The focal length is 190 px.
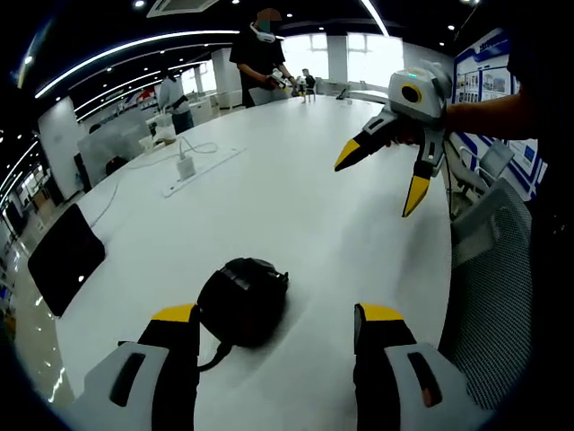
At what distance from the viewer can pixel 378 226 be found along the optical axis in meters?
0.290

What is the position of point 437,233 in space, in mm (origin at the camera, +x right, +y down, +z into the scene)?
(286, 27, 262)

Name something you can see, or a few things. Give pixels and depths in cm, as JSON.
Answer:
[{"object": "tape measure", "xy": [243, 299], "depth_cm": 13.8}]

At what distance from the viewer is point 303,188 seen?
381 mm

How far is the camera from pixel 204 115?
3282mm

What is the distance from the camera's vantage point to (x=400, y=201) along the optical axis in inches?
13.14

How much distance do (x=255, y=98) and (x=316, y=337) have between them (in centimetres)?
157.7

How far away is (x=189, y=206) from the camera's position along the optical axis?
0.365 metres

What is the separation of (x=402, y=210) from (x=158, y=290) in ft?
1.455

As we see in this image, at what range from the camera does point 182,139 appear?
0.777 metres

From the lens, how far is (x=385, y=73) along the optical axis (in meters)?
3.254

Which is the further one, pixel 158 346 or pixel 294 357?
pixel 294 357

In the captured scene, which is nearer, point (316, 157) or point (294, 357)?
point (294, 357)

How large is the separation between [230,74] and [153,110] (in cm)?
284.4

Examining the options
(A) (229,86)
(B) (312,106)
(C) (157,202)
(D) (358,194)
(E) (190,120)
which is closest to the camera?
(D) (358,194)

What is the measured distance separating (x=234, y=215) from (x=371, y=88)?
540.1 centimetres

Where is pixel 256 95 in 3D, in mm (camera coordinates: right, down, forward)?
(-201, -990, 1283)

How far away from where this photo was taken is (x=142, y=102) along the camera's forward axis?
12.377ft
